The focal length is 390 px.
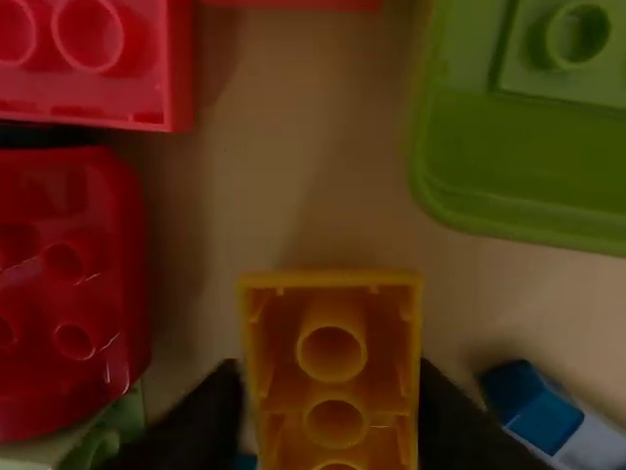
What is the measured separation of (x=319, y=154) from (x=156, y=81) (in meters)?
0.04

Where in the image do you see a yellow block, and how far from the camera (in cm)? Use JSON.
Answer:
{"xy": [335, 386], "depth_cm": 7.7}

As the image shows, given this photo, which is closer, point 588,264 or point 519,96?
point 519,96

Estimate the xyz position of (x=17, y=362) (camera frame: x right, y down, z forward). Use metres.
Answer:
(-0.059, 0.025, 0.078)

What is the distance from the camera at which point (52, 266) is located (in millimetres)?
74

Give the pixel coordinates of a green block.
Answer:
(527,166)

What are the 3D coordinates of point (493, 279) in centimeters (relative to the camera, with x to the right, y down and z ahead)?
(4.2, 1.1, 9.0)

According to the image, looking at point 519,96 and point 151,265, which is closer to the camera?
point 519,96

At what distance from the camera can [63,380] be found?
0.254 ft

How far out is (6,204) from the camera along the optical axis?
0.07 m

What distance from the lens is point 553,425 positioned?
78 mm

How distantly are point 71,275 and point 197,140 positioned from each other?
0.04 m

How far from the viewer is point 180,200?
92 millimetres

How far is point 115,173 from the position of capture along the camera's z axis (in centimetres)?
7.5

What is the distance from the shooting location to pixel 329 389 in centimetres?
7.6

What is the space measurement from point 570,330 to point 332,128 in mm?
74

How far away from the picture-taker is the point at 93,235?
0.07 meters
